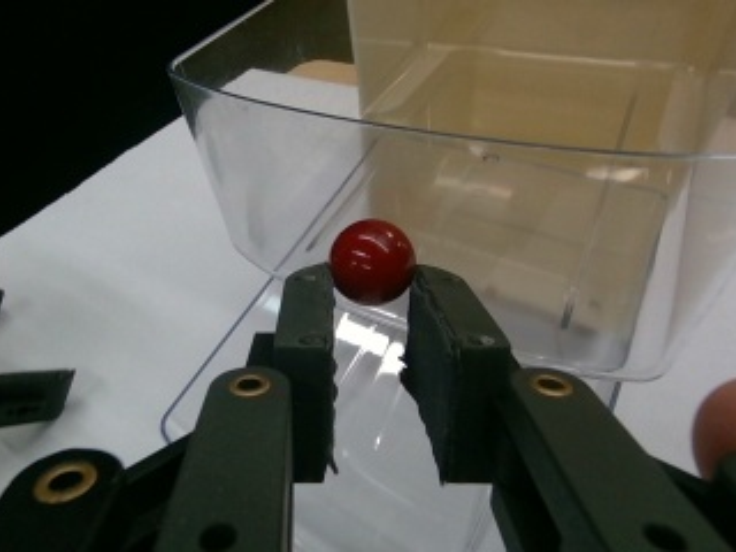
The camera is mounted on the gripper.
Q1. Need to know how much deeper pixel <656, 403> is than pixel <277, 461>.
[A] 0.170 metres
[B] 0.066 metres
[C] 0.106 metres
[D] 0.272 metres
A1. [A]

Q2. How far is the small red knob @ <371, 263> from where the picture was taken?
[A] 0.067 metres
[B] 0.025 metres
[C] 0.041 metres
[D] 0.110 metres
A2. [D]

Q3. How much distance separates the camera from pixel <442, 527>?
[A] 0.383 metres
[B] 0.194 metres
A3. [B]

